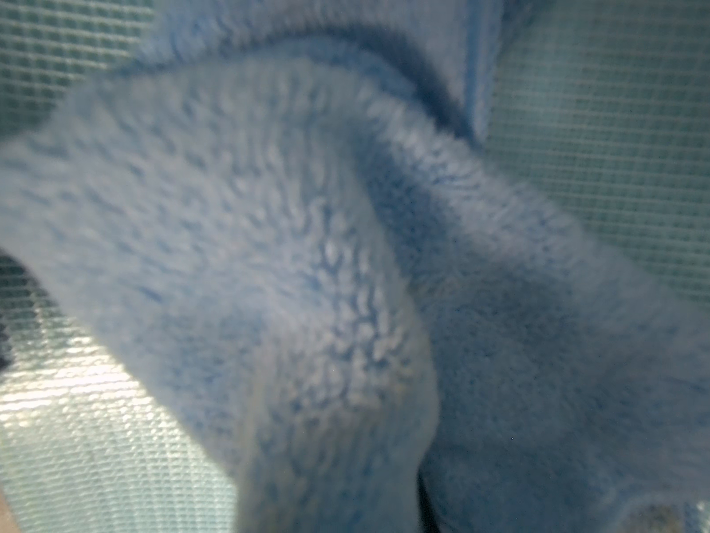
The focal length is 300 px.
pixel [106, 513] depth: 4.6 inches
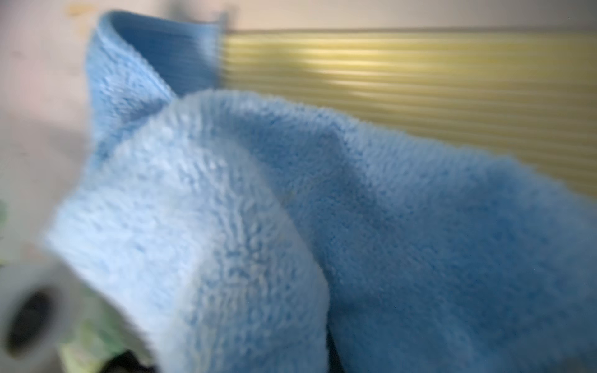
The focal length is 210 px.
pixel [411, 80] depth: 2.6 inches
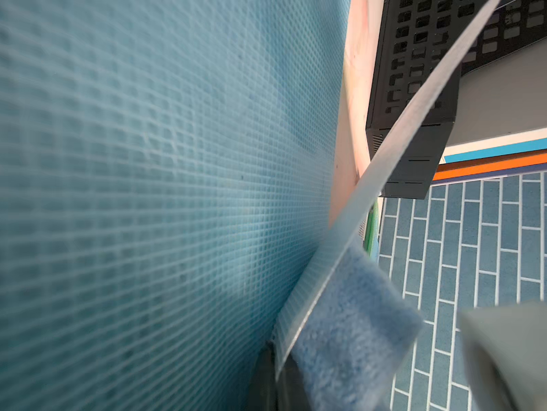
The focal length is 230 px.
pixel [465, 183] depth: 26.4 inches
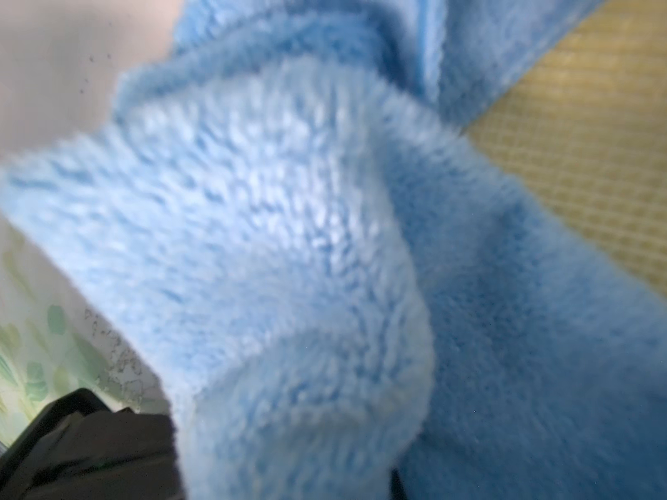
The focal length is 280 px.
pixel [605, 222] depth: 2.3 inches
